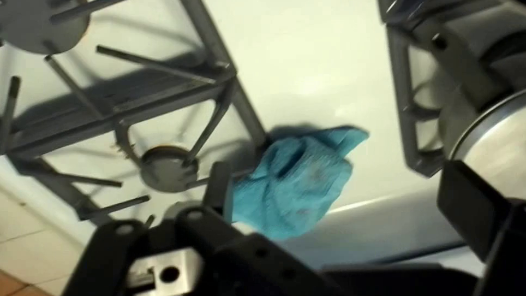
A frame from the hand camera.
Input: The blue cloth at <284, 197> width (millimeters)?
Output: Close to 91 millimeters.
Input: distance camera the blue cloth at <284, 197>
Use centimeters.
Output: The camera is 42.1 centimeters from the blue cloth at <284, 197>.
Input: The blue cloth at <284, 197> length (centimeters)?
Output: About 16.2 centimeters, I think.
